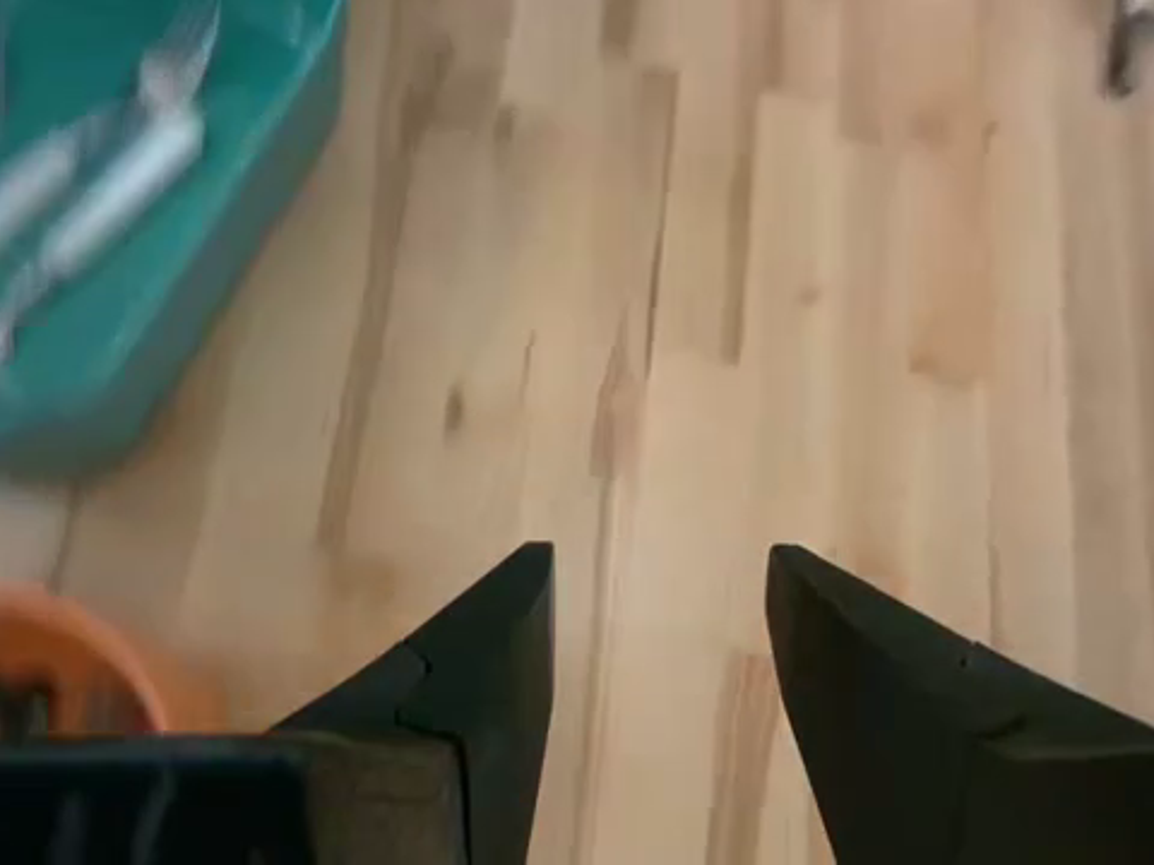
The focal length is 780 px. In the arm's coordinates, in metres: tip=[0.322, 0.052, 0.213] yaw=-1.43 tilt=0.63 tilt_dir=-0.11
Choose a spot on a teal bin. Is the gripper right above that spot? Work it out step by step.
Teal bin: pixel (39, 419)
Where the gripper would land: (526, 622)
Error right in the image: about -0.147 m
Error up in the image: about 0.052 m
Image right, in the arm's axes = (cos(yaw), sin(yaw)) = (cos(-1.43), sin(-1.43)) = (0.140, -0.990)
Image up, in the arm's axes = (-sin(yaw), cos(yaw)) = (0.990, 0.140)
Move = error right * image right + error up * image up = -0.147 * (0.140, -0.990) + 0.052 * (0.990, 0.140) = (0.031, 0.153) m
Target = tip + move = (0.322, 0.052) + (0.031, 0.153) = (0.353, 0.205) m
Distance to move = sqrt(0.031^2 + 0.153^2) = 0.156 m
Lined up (within 0.02 m)? 0.156 >= 0.02, so no
